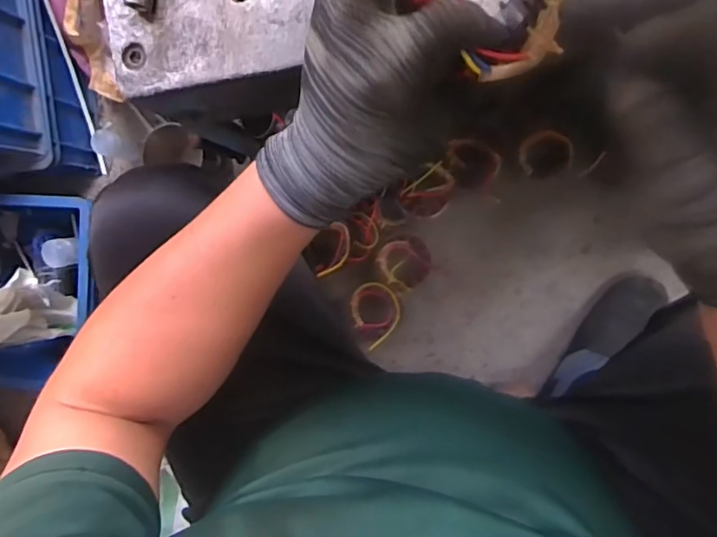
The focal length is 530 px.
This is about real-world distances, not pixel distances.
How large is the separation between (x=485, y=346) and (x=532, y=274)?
0.457 ft

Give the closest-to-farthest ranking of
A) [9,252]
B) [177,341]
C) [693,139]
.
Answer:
[693,139] → [177,341] → [9,252]

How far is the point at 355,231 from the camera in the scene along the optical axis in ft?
2.710

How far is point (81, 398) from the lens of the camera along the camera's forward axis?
1.141ft

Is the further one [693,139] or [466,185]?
[466,185]

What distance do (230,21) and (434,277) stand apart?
541 mm

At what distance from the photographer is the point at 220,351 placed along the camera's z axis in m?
0.369

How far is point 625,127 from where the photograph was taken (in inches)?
8.72

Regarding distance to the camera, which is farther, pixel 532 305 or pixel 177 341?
pixel 532 305

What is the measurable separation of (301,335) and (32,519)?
0.857ft

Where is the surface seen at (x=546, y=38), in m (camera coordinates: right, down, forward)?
(0.096, -0.118, 0.275)

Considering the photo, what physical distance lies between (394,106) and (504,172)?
57.9 cm

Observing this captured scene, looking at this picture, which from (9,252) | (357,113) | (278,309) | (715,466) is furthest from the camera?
(9,252)

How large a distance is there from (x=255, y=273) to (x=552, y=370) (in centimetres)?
61.7

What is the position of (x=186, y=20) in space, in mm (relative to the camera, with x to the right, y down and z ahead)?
(-139, -201, 423)

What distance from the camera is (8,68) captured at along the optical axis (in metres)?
0.695

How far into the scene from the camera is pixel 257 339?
490mm

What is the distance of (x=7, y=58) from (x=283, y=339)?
1.875 ft

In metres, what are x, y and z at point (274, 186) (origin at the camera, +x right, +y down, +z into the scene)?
(-0.051, -0.050, 0.322)

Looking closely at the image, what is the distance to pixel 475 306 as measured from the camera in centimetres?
86.5

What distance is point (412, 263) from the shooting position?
0.833 metres

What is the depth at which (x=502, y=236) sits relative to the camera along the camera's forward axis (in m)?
0.838

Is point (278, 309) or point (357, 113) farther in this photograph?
point (278, 309)
